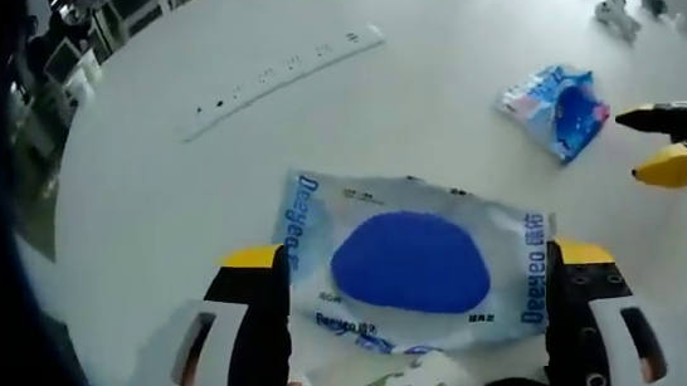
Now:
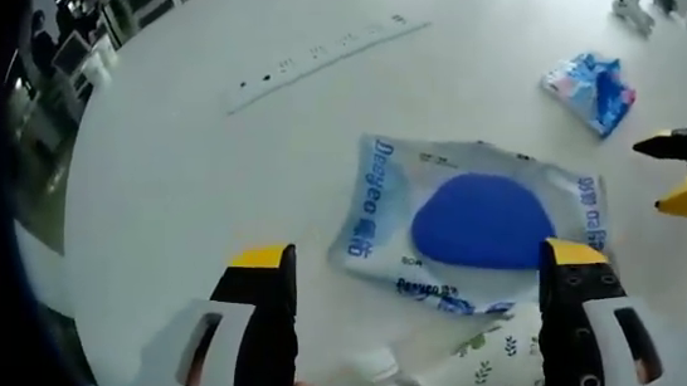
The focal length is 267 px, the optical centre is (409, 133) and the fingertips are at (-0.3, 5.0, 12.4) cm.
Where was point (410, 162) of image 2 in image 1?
[333, 199]
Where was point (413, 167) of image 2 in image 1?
[336, 204]
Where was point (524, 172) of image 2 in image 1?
[459, 210]
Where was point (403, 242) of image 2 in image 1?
[323, 278]
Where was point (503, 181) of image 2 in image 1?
[434, 220]
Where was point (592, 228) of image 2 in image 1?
[534, 272]
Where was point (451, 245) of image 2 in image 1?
[371, 284]
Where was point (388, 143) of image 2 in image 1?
[312, 179]
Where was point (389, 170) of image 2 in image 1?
[312, 206]
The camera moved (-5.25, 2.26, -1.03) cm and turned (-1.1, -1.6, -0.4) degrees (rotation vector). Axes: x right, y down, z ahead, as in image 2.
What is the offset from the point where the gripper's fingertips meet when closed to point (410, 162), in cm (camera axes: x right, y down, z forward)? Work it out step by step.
In image 1: (333, 199)
Lens distortion: small
Corrected for the turn = (333, 199) rotated by (1.1, 1.6, 0.4) degrees = (341, 193)
Disparity in x = 341 - 410 = -69 px
Pixels from centre = 341 - 409 = -68 px
Depth = (focal length * move right - pixels from centre * move ahead) / disparity = (267 * (-5.25) - (-68) * (-1.03)) / (-69) = (-1401.75 - 70.04) / (-69) = -1471.79 / (-69) = 21.3 cm
Right of the camera = (x - centre x) * depth / focal length = (410 - 409) * 21.3 / 267 = 0.1 cm
Down from the camera = (y - centre y) * depth / focal length = (162 - 133) * 21.3 / 267 = 2.3 cm
From the fingertips = (right, down, depth) - fingertips = (0.1, 2.3, 21.3) - (-0.3, 5.0, 12.4) = (0.4, -2.7, 8.9) cm
Would closing now pinch that exact spot? no
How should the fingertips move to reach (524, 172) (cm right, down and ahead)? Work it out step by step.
In image 1: (459, 210)
Lens distortion: too large to triangulate
Depth ≈ 20.7 cm
Right of the camera ≈ 9.5 cm
Down from the camera ≈ 3.3 cm
From the fingertips = (right, down, depth) - fingertips = (9.5, 3.3, 20.7) - (-0.3, 5.0, 12.4) = (9.8, -1.7, 8.3) cm
Would closing now pinch that exact spot? no
